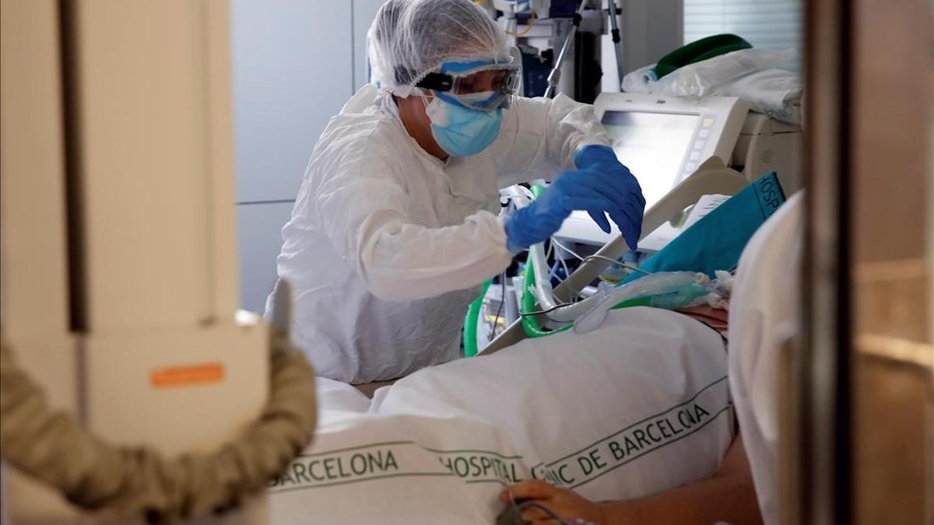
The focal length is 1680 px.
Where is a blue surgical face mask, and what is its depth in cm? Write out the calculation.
Pixel: (462, 127)
Opposite edges: (428, 117), (498, 135)
Span in pixels = √((498 − 428)² + (135 − 117)²) = 72 px
Actual span ≈ 11.7 cm
Depth = focal length × actual span / span in pixels = 1680 × 11.7 / 72 = 273.0 cm
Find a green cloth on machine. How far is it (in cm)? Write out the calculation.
Pixel: (699, 52)
Opposite edges: (652, 68), (744, 40)
Span in pixels = √((744 − 652)² + (68 − 40)²) = 96 px
Actual span ≈ 20.8 cm
Depth = focal length × actual span / span in pixels = 1680 × 20.8 / 96 = 364.0 cm
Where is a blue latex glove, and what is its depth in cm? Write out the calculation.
Pixel: (582, 195)
Opposite edges: (505, 229), (634, 180)
Span in pixels = √((634 − 505)² + (229 − 180)²) = 138 px
Actual span ≈ 21.1 cm
Depth = focal length × actual span / span in pixels = 1680 × 21.1 / 138 = 256.9 cm
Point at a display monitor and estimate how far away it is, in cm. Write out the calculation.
Pixel: (659, 148)
Opposite edges: (559, 236), (719, 96)
Span in pixels = √((719 − 559)² + (236 − 96)²) = 213 px
Actual span ≈ 43.3 cm
Depth = focal length × actual span / span in pixels = 1680 × 43.3 / 213 = 341.5 cm
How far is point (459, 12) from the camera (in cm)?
272.6
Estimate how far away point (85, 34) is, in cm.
165.3
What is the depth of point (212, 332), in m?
1.680
